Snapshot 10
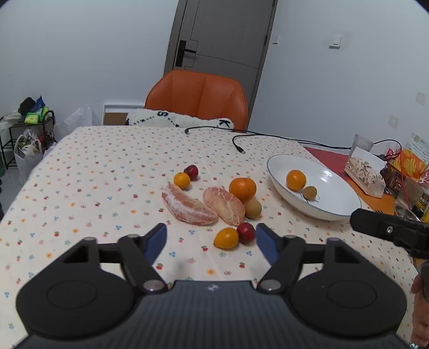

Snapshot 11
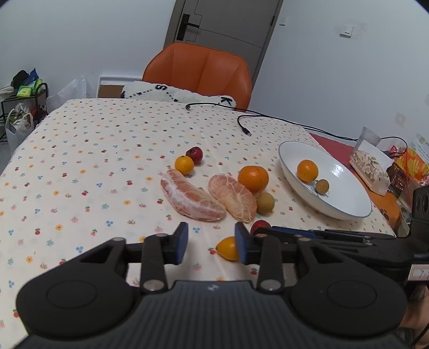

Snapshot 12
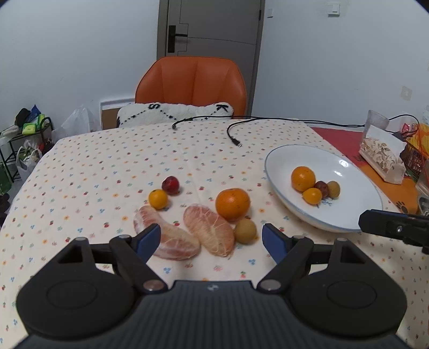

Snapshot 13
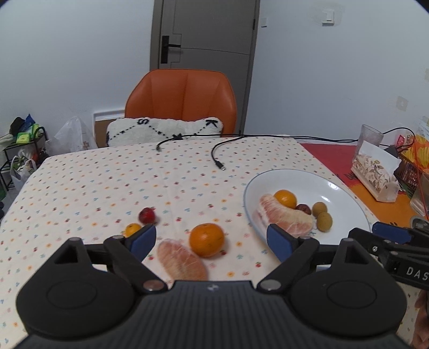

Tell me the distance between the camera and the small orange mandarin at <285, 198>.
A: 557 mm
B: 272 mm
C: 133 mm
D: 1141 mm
B
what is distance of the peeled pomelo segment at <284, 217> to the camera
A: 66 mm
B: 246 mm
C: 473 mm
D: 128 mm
B
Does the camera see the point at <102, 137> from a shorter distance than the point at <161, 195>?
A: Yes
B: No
B
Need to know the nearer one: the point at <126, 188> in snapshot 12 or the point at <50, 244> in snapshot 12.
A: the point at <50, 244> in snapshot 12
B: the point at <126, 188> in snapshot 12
A
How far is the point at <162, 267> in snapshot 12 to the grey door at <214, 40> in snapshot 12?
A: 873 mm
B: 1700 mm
B
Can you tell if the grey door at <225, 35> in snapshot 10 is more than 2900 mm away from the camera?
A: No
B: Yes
A
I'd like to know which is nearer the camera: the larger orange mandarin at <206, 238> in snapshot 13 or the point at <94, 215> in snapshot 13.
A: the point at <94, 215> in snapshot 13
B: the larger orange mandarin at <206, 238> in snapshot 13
B
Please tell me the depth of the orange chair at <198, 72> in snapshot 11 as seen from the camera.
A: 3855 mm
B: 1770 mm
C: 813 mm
C
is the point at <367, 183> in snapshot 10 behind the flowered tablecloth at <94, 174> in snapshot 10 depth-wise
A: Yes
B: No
A
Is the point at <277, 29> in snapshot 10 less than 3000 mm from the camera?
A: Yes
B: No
A
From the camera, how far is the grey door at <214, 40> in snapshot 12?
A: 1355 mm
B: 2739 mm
A
